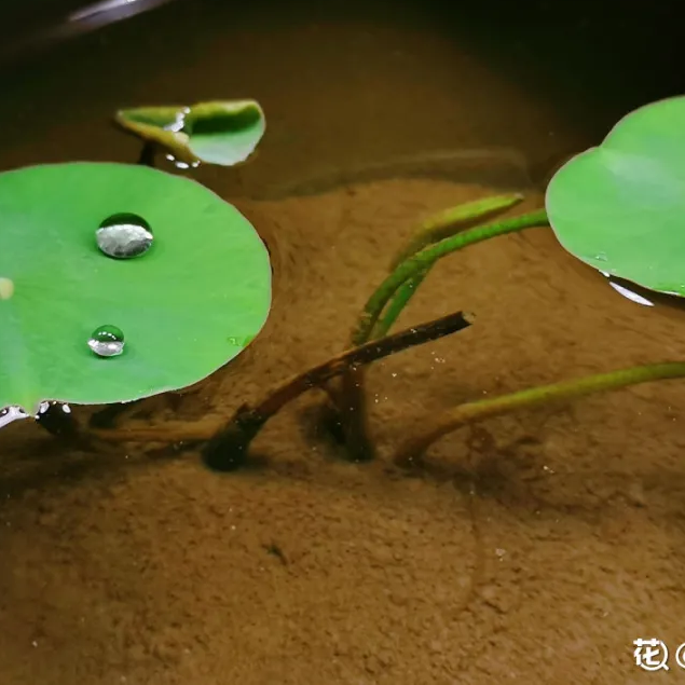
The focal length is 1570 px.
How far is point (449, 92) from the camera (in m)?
0.302
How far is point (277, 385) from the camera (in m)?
0.245
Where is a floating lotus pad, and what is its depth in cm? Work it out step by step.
Position in the image: (200, 129)
Opposite edges: (117, 122), (262, 134)
Span in pixels = sqrt((262 - 117)^2 + (134 - 122)^2) = 145 px
Actual span ≈ 2.7 cm
Depth = focal length * actual span / span in pixels = 1570 * 2.7 / 145 = 29.2 cm
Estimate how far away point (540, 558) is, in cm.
23.2
